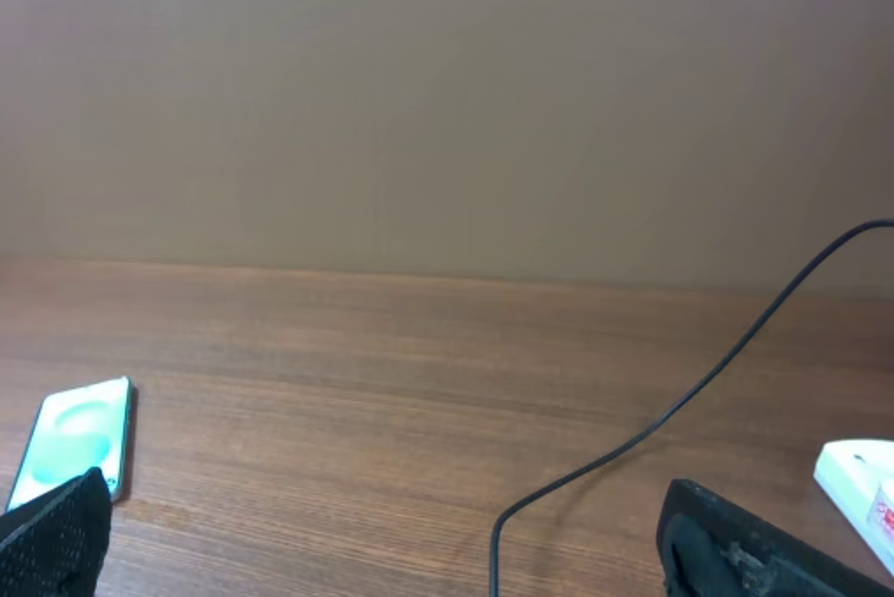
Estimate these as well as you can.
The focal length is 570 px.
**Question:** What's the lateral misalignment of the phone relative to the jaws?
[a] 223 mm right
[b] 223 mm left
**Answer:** b

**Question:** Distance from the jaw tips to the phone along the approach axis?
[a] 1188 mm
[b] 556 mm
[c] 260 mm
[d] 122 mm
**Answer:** c

